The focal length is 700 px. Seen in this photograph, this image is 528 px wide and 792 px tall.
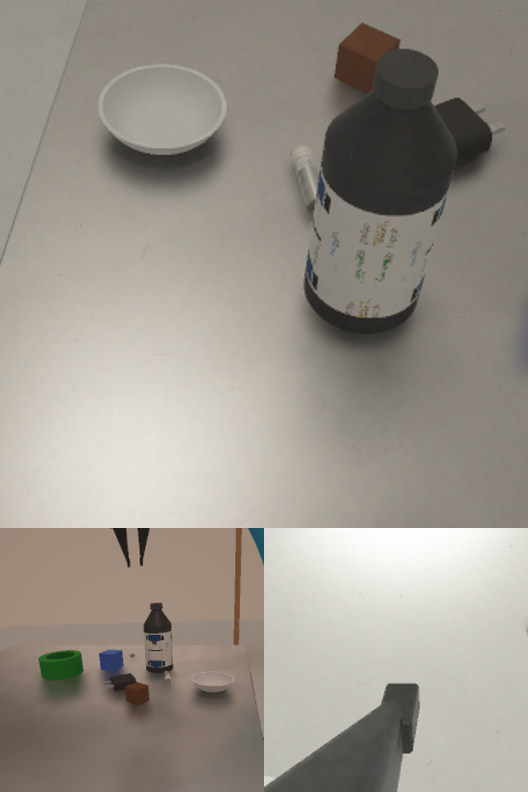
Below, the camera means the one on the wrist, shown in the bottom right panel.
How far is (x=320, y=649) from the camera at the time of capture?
0.440m

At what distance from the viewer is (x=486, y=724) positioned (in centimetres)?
44.7

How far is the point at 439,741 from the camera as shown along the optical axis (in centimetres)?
45.6

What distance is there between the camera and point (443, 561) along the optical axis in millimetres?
408
